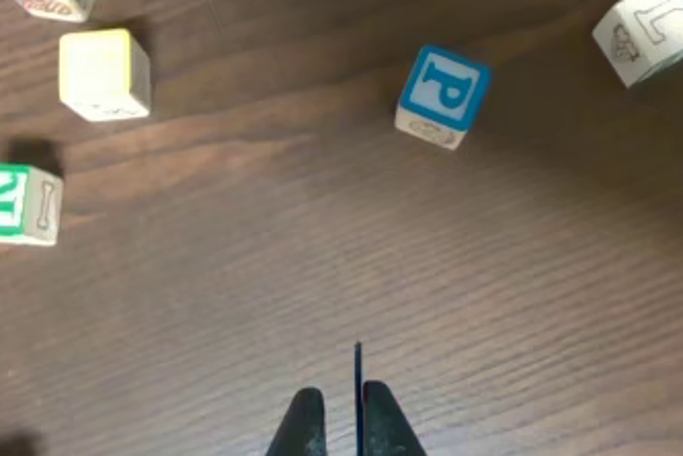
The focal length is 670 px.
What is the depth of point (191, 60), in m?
0.309
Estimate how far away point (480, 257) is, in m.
0.288
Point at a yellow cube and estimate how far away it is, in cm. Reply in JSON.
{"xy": [101, 56], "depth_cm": 27.9}
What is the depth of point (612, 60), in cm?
29.6
